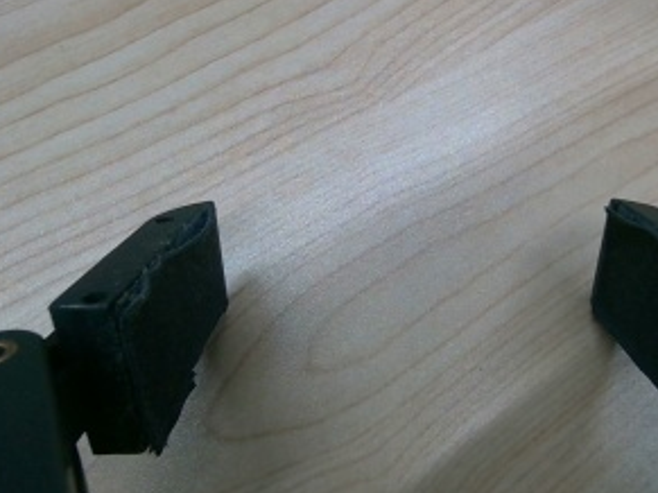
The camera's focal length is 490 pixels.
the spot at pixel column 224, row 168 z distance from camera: 12 cm
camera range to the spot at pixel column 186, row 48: 13 cm
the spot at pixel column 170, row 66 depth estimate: 13 cm
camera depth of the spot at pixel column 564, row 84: 12 cm
